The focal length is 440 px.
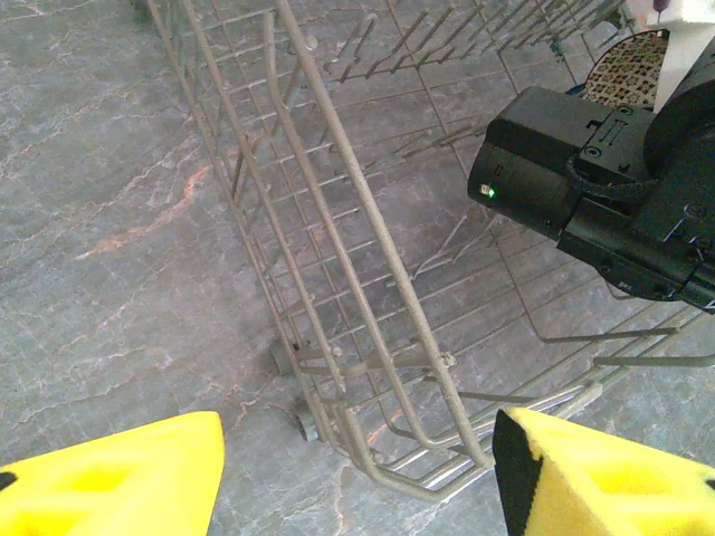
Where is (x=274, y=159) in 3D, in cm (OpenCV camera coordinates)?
(-7.0, -9.9, 39.6)

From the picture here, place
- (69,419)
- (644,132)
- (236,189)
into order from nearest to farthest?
(644,132)
(69,419)
(236,189)

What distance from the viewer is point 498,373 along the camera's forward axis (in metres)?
0.42

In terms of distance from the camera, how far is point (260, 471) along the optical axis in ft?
1.09

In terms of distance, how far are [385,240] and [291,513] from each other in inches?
10.98

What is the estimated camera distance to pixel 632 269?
21.6 centimetres

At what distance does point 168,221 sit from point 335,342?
170 mm

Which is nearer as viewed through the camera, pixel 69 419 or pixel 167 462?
pixel 167 462

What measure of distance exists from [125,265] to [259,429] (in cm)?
16.4

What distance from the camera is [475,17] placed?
1.704 feet

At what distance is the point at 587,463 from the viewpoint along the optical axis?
6.9cm

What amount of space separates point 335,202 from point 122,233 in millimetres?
180

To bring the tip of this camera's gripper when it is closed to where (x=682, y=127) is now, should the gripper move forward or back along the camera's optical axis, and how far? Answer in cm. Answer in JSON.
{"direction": "forward", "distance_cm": 6.6}

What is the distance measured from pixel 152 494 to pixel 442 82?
1.626 ft

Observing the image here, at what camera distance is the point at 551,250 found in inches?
18.68

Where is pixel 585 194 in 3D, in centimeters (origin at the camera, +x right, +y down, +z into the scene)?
(11.4, -3.6, 21.3)

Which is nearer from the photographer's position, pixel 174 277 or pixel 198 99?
pixel 174 277

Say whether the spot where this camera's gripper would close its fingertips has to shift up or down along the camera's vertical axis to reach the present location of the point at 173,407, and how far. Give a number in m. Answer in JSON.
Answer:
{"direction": "down", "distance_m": 0.068}

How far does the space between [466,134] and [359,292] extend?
355 mm

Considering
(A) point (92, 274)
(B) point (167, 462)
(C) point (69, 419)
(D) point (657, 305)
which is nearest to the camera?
(B) point (167, 462)

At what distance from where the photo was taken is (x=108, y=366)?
0.32m

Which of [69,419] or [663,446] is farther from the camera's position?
[663,446]

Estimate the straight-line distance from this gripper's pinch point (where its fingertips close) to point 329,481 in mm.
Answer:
288

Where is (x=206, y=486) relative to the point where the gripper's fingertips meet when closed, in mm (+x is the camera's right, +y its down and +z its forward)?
(-30, 8, -7)

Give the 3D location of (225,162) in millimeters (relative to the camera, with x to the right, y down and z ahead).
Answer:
(-110, -92, 379)

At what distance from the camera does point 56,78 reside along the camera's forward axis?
351 millimetres

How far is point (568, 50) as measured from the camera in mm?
555
